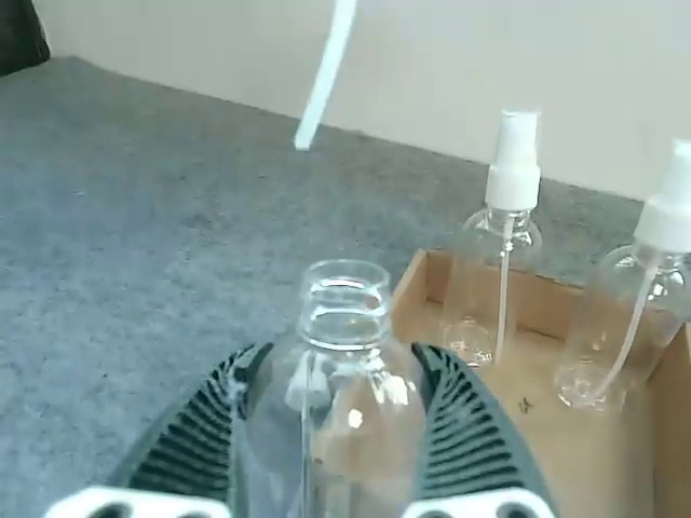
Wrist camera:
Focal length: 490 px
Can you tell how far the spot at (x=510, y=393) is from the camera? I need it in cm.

About 26.9 centimeters.

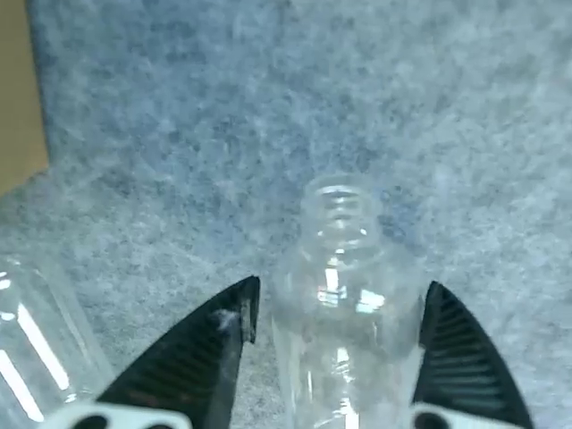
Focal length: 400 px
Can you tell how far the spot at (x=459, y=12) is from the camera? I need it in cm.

About 9.7 centimeters.

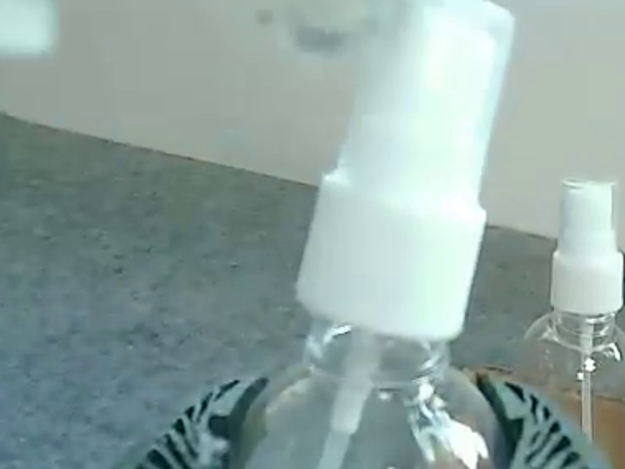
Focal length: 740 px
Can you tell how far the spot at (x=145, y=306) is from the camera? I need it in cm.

About 43.4 centimeters.

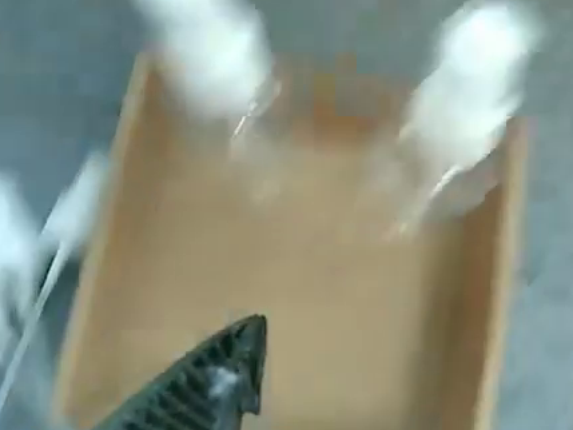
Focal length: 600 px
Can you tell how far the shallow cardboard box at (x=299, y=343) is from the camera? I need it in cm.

About 25.2 centimeters.

